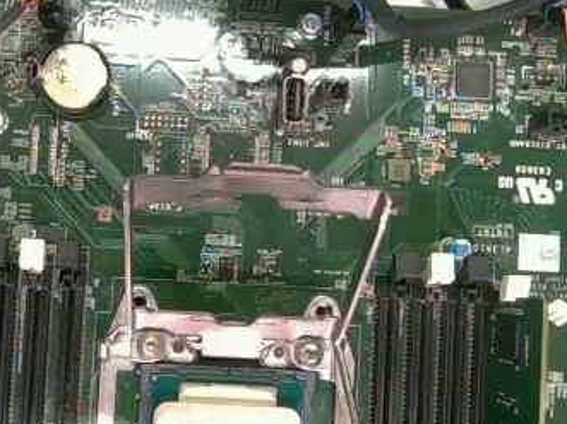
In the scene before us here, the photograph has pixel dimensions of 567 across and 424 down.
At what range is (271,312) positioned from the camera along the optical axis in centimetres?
20.8

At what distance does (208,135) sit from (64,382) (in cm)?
8.6

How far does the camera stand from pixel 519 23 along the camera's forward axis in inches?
9.01

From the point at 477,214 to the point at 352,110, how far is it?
51mm

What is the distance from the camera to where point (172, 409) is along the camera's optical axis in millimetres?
192

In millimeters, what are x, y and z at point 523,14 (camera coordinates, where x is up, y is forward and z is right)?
(60, 220, 72)

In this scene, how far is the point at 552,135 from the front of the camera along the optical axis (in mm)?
226

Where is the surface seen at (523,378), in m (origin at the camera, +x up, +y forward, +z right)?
(-0.045, 0.191, 0.064)

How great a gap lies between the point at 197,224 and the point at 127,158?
3.0cm

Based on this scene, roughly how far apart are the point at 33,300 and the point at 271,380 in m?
0.074

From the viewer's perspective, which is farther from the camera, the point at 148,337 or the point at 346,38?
the point at 346,38

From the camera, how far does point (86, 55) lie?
0.200 m

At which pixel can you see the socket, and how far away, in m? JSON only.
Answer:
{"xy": [122, 361], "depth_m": 0.198}

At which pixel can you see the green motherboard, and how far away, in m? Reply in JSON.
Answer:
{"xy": [204, 127], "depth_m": 0.209}

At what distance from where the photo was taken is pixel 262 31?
0.215m

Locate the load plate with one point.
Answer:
(256, 187)

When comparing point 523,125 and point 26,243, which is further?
point 523,125

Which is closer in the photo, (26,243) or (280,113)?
(26,243)

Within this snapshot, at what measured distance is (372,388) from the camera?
20.9cm

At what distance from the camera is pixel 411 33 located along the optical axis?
0.210 meters
